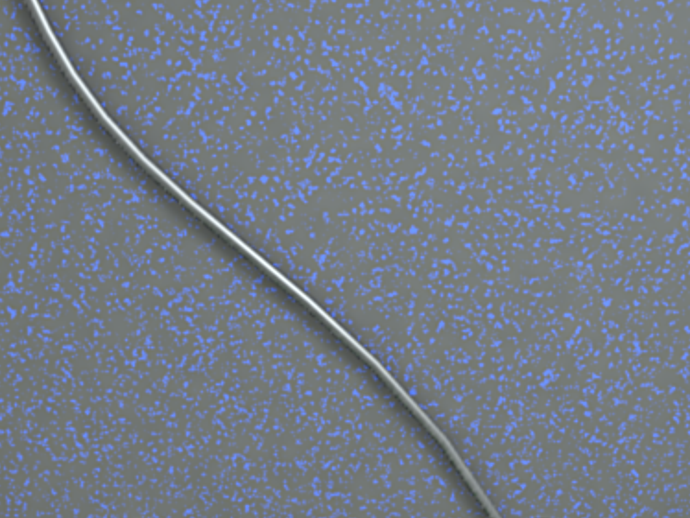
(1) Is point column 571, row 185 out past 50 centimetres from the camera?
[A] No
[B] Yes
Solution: A
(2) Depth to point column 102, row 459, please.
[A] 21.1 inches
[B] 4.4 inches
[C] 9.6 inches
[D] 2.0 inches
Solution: C
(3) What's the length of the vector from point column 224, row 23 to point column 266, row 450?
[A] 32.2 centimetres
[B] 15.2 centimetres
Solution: B
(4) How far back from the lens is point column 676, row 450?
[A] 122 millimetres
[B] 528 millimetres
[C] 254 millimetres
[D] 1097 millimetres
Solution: C
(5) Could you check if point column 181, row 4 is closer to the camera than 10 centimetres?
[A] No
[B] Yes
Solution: A
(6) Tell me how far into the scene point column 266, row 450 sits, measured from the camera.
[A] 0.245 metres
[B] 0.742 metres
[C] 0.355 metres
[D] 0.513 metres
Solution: A
